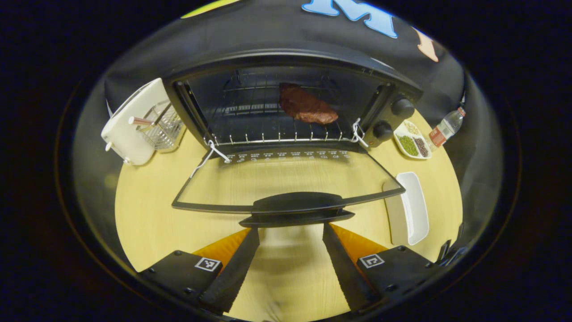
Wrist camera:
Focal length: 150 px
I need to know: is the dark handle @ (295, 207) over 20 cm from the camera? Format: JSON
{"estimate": false}
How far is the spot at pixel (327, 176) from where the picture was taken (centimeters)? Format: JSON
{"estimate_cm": 22.5}
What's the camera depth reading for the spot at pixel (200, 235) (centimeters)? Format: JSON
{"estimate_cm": 16.8}
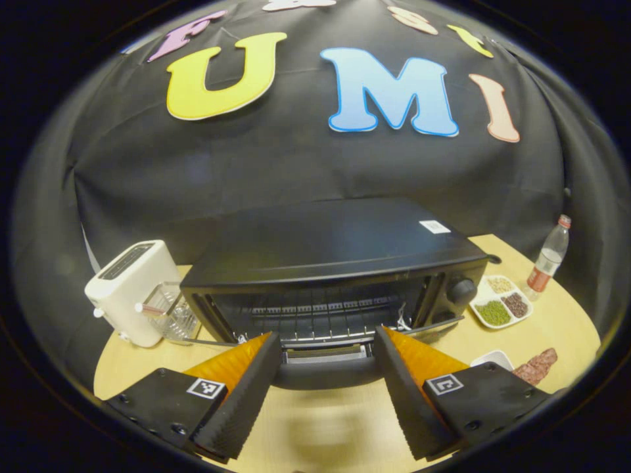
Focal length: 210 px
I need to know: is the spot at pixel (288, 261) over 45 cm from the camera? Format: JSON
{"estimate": false}
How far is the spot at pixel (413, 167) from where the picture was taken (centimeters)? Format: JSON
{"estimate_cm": 44.6}
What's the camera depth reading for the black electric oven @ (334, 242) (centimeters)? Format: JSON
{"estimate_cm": 23.4}
